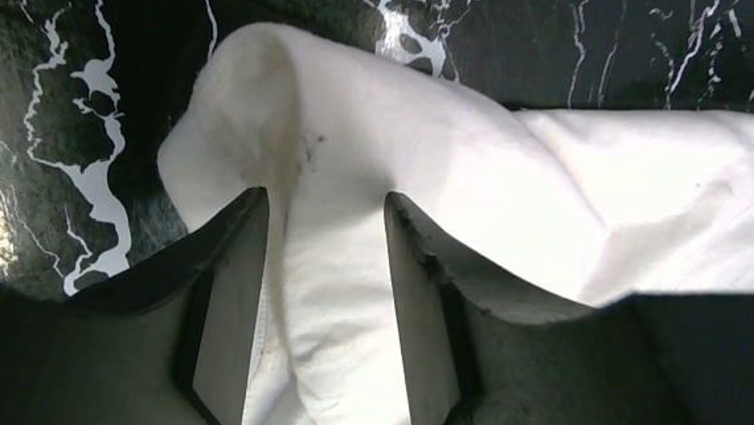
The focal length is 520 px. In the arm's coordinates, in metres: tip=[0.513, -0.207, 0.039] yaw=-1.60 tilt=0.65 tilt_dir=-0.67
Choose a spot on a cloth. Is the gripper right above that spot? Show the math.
Cloth: at (599, 205)
Spot straight below the gripper: (326, 205)
Offset right in the picture ≈ 0.131 m
Offset up in the picture ≈ -0.030 m
Picture right, in the arm's axes = (cos(yaw), sin(yaw)) = (cos(-1.60), sin(-1.60)) = (-0.029, -1.000)
Picture up, in the arm's axes = (-sin(yaw), cos(yaw)) = (1.000, -0.029)
Move = offset right × picture right + offset up × picture up = 0.131 × (-0.029, -1.000) + (-0.030) × (1.000, -0.029) = (-0.034, -0.130) m
Goal = tip + move = (0.513, -0.207) + (-0.034, -0.130) = (0.479, -0.337) m
Length of the move = √((-0.034)² + (-0.130)²) = 0.134 m
Lined up (within 0.02 m)? 0.134 ≥ 0.02, so no
